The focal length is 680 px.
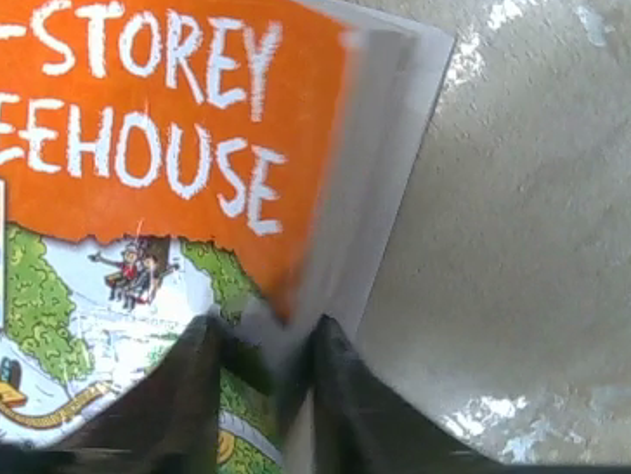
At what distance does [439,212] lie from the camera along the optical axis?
5.95 inches

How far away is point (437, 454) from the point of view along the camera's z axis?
0.076 m

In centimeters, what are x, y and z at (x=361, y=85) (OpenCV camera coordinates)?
(0.9, -2.9, 13.1)

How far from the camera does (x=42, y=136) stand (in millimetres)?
132

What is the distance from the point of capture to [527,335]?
151mm

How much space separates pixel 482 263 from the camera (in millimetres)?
151

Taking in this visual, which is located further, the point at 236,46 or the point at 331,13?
the point at 331,13

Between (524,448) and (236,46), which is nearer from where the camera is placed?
(236,46)

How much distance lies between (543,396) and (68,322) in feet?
0.344

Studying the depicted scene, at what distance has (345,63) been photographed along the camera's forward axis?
123mm

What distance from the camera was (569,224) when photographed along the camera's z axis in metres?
0.143

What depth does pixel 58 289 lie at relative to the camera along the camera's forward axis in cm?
14.0

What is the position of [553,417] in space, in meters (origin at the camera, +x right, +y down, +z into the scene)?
(0.053, 0.040, 0.154)

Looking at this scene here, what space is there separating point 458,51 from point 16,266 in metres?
0.102

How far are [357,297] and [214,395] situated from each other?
5.1cm

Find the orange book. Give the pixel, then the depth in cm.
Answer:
(71,120), 12.9 cm
